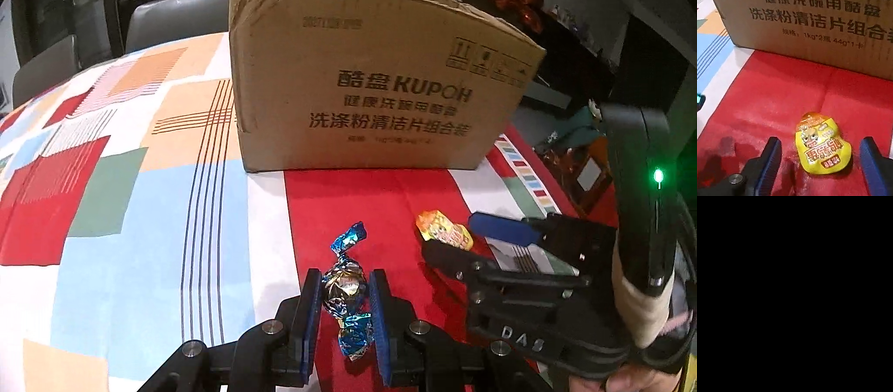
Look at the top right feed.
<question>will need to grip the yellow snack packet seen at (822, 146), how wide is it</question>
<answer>Approximately 0.032 meters.</answer>
